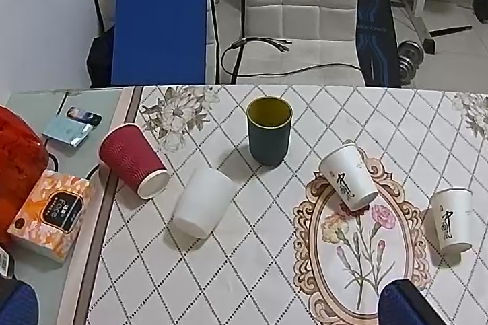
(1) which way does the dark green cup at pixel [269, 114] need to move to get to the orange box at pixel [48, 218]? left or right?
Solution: Left
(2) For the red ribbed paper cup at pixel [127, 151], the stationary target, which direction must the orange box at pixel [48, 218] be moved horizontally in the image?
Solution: Right
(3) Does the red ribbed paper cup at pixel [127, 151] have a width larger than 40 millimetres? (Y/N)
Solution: Y
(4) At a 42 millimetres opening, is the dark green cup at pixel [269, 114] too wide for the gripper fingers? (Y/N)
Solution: Y
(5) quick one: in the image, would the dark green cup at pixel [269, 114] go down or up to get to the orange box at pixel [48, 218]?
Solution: Down
